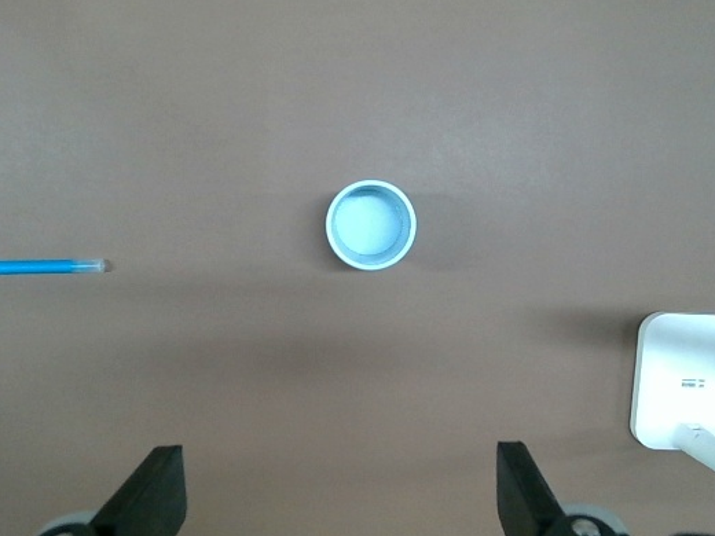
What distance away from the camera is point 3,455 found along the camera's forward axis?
2.198ft

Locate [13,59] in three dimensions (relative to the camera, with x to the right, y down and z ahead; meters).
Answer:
(-0.392, -0.238, 0.611)

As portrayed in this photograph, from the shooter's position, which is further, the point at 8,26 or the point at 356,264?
the point at 8,26

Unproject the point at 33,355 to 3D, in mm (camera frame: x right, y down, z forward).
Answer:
(-391, 105, 653)

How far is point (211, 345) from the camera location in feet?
2.119

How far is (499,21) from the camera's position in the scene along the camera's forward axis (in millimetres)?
590

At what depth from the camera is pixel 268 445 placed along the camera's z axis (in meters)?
0.660

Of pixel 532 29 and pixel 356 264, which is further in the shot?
pixel 532 29

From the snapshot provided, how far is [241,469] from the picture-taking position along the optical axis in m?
0.664

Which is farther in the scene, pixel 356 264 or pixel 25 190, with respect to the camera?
pixel 25 190

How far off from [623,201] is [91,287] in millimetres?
638

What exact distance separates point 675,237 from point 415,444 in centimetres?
39.9

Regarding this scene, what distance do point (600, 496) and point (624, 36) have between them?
55.5 cm

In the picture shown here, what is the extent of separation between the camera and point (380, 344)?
640 millimetres

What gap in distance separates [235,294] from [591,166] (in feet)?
1.457

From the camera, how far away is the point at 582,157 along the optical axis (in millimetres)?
606

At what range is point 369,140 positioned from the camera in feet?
2.005
